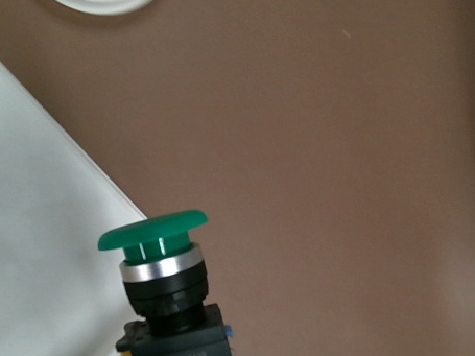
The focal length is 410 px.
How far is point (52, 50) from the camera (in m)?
0.39
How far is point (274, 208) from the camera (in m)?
0.44
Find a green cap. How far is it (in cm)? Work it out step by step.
Position in the image: (156, 238)
Endpoints: (149, 220), (159, 259)
Size in the image = √((159 − 149)² + (259 − 220)²) = 40 px
Actual size ≈ 1.4 cm
Depth = focal length × actual size ÷ size in the image = 410 × 1.4 ÷ 40 = 14.3 cm
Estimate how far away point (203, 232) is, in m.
0.43
